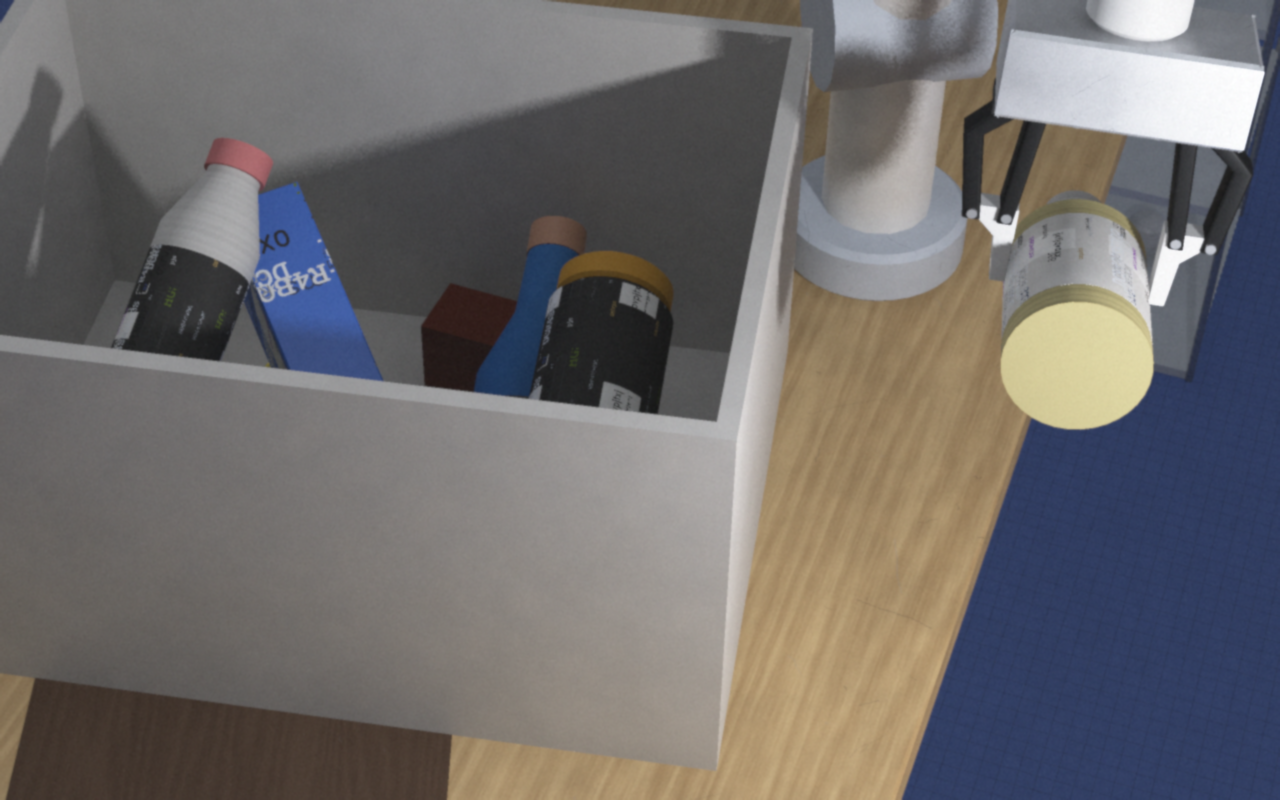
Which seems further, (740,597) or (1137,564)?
(1137,564)

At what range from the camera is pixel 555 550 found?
41.38 inches

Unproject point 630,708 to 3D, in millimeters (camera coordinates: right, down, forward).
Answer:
(-4, 144, 1117)

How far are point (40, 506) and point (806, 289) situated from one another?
1.620 ft

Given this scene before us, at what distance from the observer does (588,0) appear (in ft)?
5.269

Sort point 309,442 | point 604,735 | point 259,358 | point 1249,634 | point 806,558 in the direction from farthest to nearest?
point 1249,634 → point 259,358 → point 806,558 → point 604,735 → point 309,442

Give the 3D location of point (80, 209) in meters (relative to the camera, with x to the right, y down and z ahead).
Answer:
(-0.307, -0.104, 1.314)

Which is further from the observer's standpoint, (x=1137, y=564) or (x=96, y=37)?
(x=1137, y=564)

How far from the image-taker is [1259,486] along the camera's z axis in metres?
2.540

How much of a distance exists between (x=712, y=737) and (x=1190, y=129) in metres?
0.359

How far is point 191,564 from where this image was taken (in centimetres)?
109.6

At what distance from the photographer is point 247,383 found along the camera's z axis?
1010 mm

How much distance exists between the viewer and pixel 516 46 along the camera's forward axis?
122.8 cm

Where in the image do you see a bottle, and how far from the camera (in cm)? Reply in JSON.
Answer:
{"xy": [1076, 314], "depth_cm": 99.4}

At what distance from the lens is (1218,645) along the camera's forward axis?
93.61 inches

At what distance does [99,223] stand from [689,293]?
1.098 feet

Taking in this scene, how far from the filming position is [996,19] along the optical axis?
4.192 feet

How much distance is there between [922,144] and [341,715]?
461 mm
